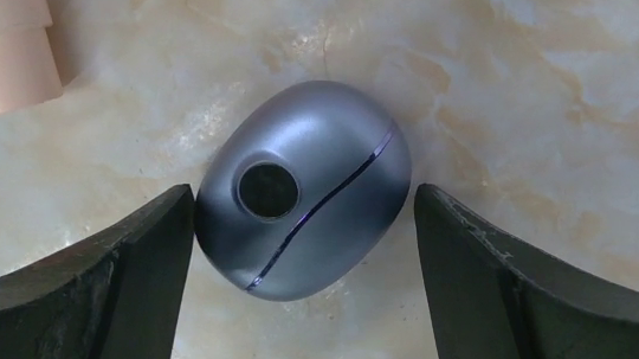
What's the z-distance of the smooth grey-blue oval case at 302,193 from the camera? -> 12.6 cm
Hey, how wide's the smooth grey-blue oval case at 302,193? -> 6.0 cm
